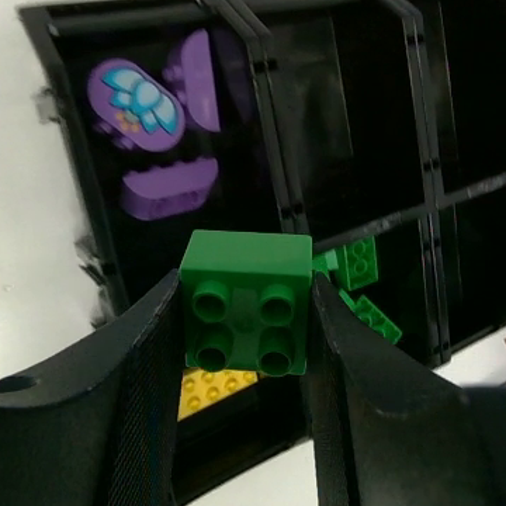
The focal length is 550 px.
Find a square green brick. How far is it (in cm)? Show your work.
Position in the image: (248, 301)
Opposite edges: (242, 370), (248, 233)
Size in pixels = √((248 - 242)² + (370 - 233)²) = 137 px
True size ≈ 3.4 cm
Distance = focal length × true size / size in pixels = 550 × 3.4 / 137 = 13.6 cm
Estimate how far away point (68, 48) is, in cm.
31.0
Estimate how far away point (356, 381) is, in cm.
7.7
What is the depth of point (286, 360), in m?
0.137
